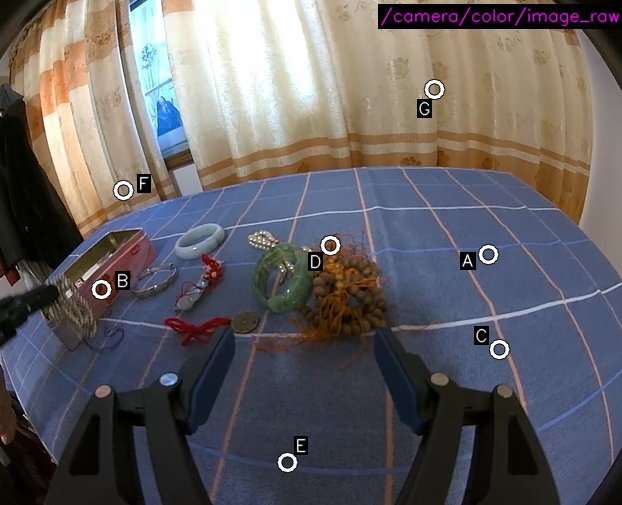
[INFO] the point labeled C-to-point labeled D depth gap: 88 millimetres
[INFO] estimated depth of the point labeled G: 579 millimetres
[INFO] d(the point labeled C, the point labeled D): 159 millimetres
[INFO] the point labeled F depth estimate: 775 millimetres
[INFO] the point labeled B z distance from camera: 221 millimetres
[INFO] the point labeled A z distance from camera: 200 millimetres
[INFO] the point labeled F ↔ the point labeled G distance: 1209 millimetres
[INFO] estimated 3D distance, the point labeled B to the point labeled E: 291 millimetres
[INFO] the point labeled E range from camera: 92 millimetres
